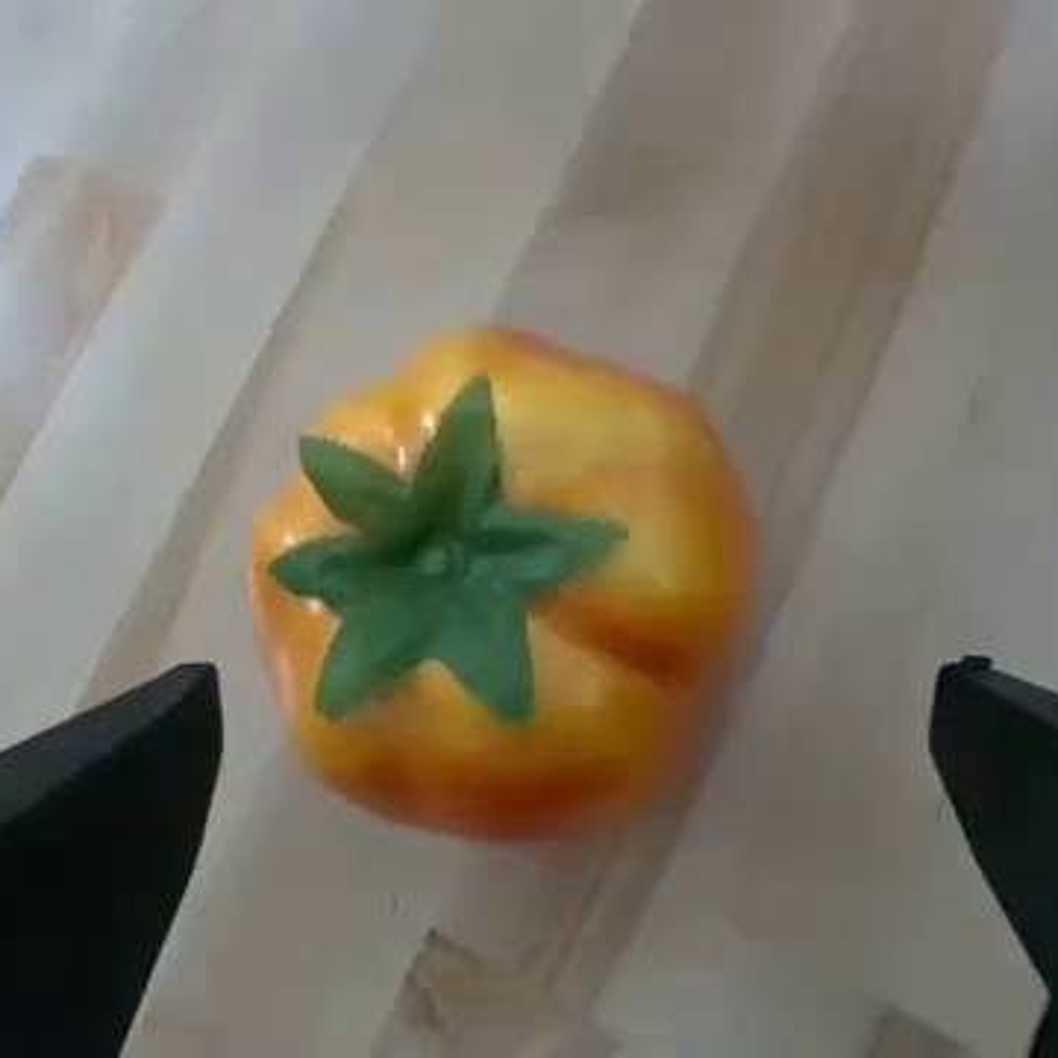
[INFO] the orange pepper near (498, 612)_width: 7.1 cm
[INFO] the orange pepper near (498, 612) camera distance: 12.5 cm
